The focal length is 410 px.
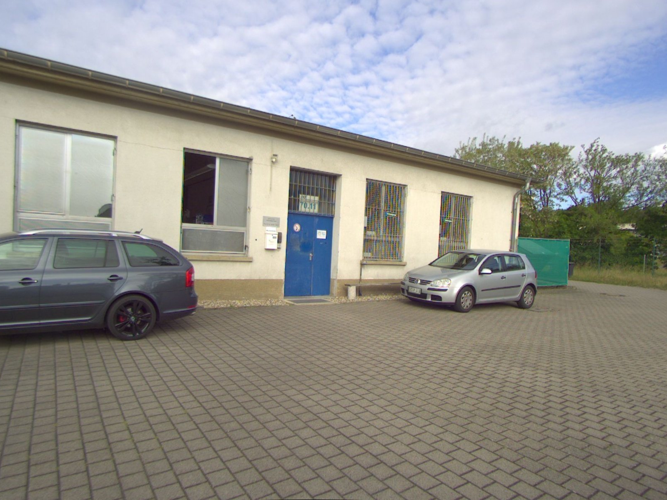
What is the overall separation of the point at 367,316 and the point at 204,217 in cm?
574

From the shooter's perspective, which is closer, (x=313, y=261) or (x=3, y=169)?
(x=3, y=169)

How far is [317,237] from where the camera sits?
11.2 meters

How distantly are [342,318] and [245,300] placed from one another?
260 centimetres

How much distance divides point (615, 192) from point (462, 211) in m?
33.1

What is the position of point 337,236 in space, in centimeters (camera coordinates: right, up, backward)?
(11, 37, -1122)

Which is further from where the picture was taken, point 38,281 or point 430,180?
point 430,180

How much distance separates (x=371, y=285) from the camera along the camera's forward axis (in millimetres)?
11946

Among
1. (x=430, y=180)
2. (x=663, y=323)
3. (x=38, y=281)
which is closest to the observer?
(x=38, y=281)

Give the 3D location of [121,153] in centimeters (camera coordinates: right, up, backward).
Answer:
(-420, 185, -798)

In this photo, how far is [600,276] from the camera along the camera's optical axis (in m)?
22.2

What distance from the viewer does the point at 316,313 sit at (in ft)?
27.0

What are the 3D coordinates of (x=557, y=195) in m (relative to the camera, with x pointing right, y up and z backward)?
(22.12, 5.20, -41.65)

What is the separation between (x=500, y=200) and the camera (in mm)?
15448

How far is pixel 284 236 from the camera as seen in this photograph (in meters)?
10.5

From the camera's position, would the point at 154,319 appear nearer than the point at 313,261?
Yes

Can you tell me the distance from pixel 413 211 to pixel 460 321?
523 centimetres

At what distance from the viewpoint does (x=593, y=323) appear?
30.3 feet

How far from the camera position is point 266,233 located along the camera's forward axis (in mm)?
9808

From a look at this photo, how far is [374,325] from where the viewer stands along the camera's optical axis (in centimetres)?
740

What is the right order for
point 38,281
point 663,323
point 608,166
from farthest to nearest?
point 608,166
point 663,323
point 38,281

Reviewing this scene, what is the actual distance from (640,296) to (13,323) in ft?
58.6

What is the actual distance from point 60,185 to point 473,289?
362 inches
